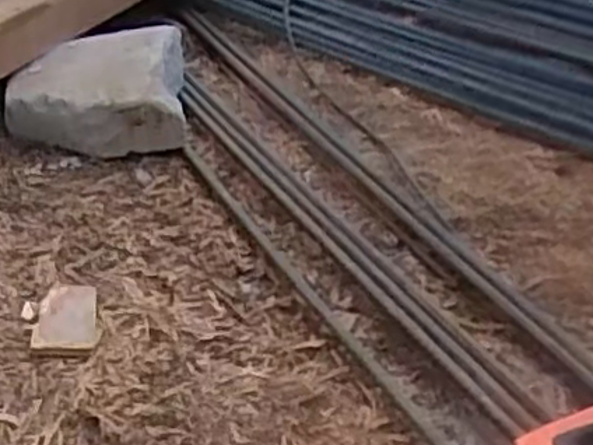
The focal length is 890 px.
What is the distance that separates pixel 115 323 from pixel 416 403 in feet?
0.867

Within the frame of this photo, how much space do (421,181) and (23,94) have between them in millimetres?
466

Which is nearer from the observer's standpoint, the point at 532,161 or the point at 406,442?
the point at 406,442

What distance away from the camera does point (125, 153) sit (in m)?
1.012

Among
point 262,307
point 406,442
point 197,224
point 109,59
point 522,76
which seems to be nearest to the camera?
point 406,442

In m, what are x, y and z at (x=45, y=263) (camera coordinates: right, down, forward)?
(-0.242, 0.040, 0.840)

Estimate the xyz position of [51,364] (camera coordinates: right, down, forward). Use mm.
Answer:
(-205, 120, 729)

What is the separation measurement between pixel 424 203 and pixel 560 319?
202 mm

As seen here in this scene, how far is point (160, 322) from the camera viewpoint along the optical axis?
31.47 inches

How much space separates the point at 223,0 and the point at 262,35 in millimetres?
89

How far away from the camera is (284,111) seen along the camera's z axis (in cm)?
116.9

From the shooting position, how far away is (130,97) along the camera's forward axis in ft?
3.215

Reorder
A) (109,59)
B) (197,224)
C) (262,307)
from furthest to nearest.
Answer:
(109,59) > (197,224) > (262,307)

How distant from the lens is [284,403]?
742 millimetres

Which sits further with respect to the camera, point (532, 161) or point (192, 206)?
point (532, 161)

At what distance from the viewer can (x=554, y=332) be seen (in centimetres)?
87.3

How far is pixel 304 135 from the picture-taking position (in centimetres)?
112.2

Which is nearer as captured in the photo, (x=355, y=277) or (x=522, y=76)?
(x=355, y=277)

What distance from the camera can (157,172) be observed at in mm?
1001

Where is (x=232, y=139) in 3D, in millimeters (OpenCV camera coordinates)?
(-77, -101, 1082)

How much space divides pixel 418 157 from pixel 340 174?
125 millimetres

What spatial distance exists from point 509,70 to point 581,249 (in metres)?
0.412

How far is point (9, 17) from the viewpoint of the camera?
0.992m
